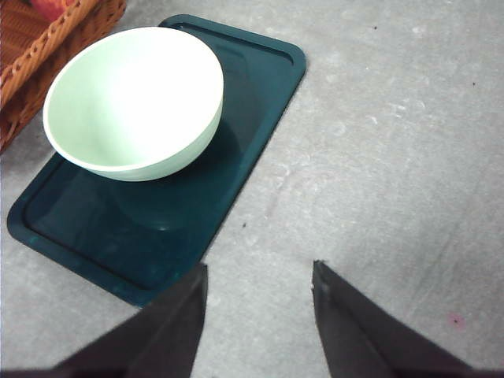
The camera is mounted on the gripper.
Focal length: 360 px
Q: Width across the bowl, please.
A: About 0.13 m
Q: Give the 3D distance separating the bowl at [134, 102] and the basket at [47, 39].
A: About 0.08 m
